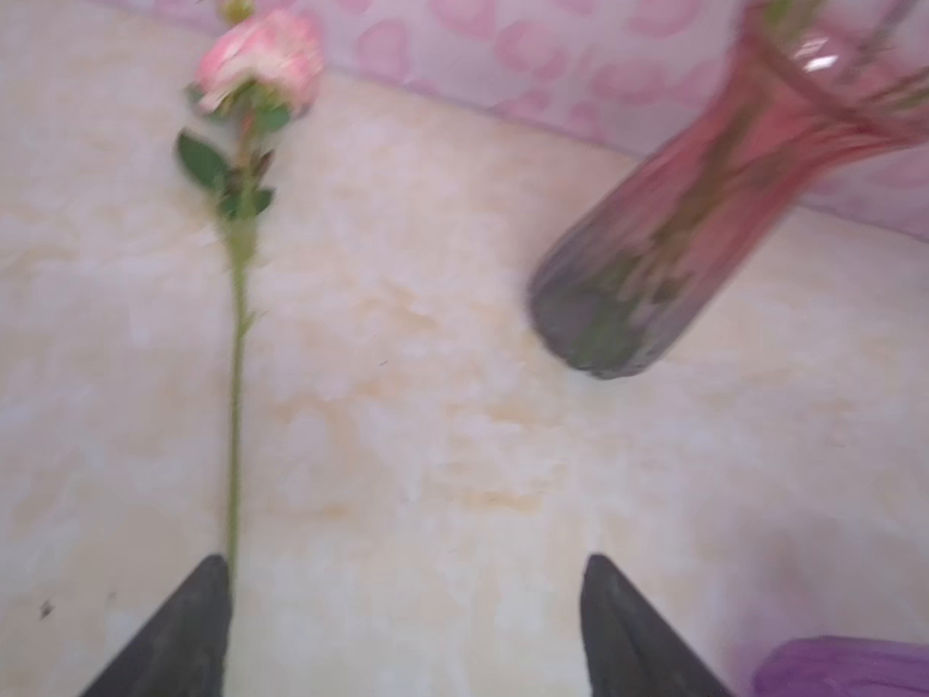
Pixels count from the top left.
Along the camera's left-right direction, which way would the pink carnation have to move to get closer to the vase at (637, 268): right or left?
right

If you read the image row by row starting at the bottom edge, which of the vase or the pink carnation comes up first?
the vase

On which side of the pink carnation, left or right as the camera sees it, should a brace go so it doesn't tip when the gripper pulls it sideways?
right

If the photo is revealed on screen with an upward wipe, which of the vase or the pink carnation shows up first?
the vase

